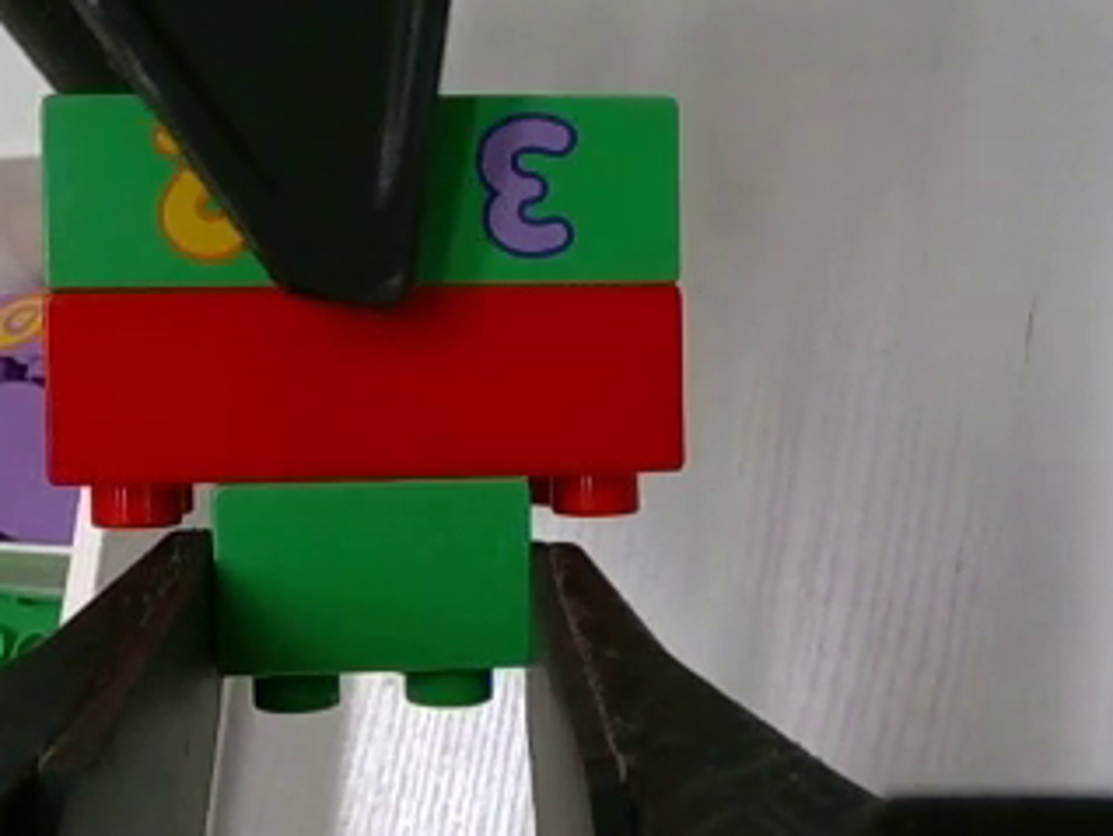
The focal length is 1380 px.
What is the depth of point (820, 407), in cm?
34.2
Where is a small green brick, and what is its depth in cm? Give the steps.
Position in the image: (348, 578)
Edge pixels: (219, 581), (527, 576)
Apparent size = √((527 - 219)² + (581 - 576)²) = 308 px
Actual size ≈ 3.1 cm
Depth = focal length · actual size / apparent size = 1380 · 3.1 / 308 = 13.9 cm
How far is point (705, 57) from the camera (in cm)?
37.7
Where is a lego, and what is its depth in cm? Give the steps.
Position in the image: (236, 386)
Edge pixels: (49, 388), (679, 381)
Apparent size = √((679 - 49)² + (388 - 381)²) = 630 px
Actual size ≈ 6.3 cm
Depth = focal length · actual size / apparent size = 1380 · 6.3 / 630 = 13.8 cm
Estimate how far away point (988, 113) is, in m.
0.351
